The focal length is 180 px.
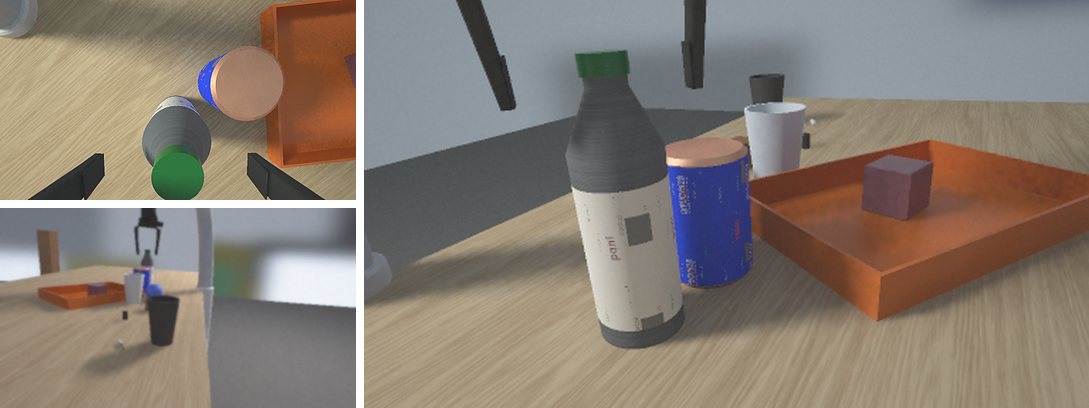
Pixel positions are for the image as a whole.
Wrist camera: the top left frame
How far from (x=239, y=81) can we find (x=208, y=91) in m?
0.03

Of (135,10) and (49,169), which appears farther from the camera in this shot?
(49,169)

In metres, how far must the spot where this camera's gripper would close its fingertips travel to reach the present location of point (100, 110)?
0.20

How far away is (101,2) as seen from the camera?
0.27 m

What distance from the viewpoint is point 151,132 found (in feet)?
0.48

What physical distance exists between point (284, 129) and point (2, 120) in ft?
1.47

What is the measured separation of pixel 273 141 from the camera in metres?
0.28

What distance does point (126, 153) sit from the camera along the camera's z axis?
297 millimetres

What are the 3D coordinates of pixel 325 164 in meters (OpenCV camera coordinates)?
(0.245, 0.108, 0.305)

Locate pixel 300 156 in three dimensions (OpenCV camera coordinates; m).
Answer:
(0.190, 0.088, 0.285)

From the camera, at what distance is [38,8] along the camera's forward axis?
0.27 m

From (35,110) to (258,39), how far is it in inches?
14.31

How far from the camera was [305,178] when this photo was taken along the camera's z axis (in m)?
0.31

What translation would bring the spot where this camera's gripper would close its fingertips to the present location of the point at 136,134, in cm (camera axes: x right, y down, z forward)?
(-6.5, 0.9, 16.5)

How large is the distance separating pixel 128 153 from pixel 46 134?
13.3 centimetres

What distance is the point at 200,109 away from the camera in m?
0.29

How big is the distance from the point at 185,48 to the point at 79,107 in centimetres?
18.9

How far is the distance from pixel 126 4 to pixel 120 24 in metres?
0.03

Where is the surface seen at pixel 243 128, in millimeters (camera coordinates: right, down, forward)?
(105, 46, 296)

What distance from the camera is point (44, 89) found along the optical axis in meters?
0.28

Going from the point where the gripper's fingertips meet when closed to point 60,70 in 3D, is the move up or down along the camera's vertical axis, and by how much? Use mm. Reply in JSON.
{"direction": "up", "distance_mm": 90}

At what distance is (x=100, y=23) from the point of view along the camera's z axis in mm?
274
